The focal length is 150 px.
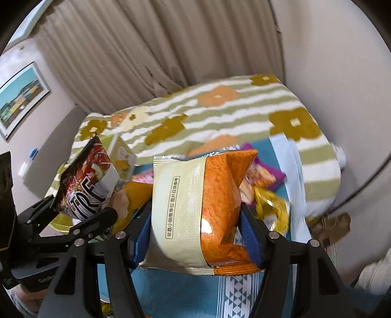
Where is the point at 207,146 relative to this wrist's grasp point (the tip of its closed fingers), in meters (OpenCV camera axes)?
(0.050, -0.122, 0.490)

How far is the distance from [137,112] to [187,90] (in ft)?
1.36

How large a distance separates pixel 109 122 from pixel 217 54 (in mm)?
1054

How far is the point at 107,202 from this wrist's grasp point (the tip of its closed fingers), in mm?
91

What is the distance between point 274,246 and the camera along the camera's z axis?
0.06 metres

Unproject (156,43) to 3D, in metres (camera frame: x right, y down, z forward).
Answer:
(-0.306, -0.959, 0.843)

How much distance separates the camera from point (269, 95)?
68.5 centimetres

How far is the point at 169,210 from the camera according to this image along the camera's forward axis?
9.1 cm

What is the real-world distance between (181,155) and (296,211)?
0.50m

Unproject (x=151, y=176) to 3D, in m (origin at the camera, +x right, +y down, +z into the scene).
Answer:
(-0.086, 0.018, 0.288)

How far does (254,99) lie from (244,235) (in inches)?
31.40

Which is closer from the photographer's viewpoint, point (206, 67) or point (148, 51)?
point (148, 51)

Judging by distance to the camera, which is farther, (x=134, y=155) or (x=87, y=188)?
(x=134, y=155)

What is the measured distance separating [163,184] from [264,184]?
0.588 feet

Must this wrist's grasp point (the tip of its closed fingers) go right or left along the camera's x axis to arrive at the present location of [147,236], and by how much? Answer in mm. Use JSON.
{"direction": "left", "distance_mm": 31}

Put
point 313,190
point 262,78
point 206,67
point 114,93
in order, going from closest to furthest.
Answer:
point 313,190 < point 262,78 < point 206,67 < point 114,93

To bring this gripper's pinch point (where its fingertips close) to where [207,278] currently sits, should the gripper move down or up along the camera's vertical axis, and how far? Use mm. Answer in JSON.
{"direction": "down", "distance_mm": 150}

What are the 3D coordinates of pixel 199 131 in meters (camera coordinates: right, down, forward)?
(0.017, -0.167, 0.690)

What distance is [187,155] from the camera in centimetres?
62.6

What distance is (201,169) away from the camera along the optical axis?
0.10 m

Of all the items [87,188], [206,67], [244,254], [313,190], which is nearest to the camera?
[244,254]

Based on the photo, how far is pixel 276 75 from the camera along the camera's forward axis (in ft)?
2.96

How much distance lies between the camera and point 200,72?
3.382 ft

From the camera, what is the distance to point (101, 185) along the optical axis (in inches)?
4.99

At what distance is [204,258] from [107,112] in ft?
5.36

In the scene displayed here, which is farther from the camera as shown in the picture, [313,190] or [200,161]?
[313,190]

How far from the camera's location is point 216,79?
997 mm
